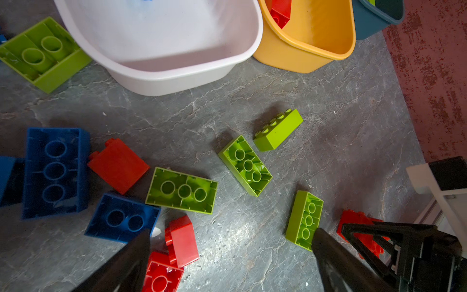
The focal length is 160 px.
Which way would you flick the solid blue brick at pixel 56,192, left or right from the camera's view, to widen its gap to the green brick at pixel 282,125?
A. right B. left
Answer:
B
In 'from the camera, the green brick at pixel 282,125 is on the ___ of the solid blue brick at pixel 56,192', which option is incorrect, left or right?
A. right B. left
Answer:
B
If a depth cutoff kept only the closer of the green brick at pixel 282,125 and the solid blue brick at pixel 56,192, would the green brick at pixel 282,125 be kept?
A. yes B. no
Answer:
B
